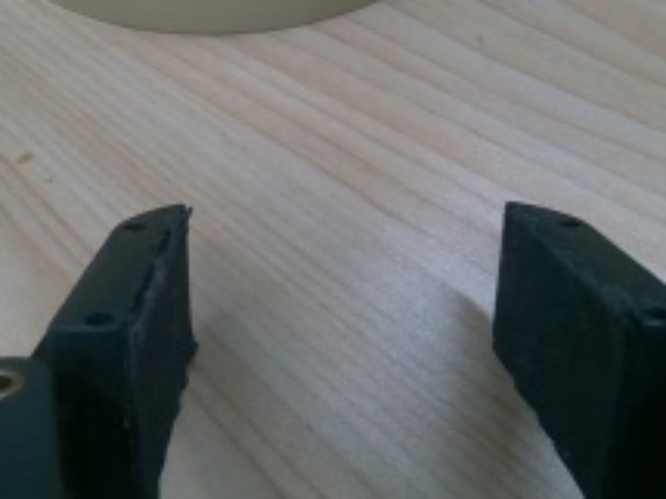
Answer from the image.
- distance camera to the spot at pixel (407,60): 14.0 centimeters
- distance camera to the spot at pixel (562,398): 7.9 centimeters
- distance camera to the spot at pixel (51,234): 11.6 centimeters
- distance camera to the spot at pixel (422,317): 11.4 centimeters
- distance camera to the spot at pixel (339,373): 10.8 centimeters
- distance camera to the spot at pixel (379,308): 11.4 centimeters
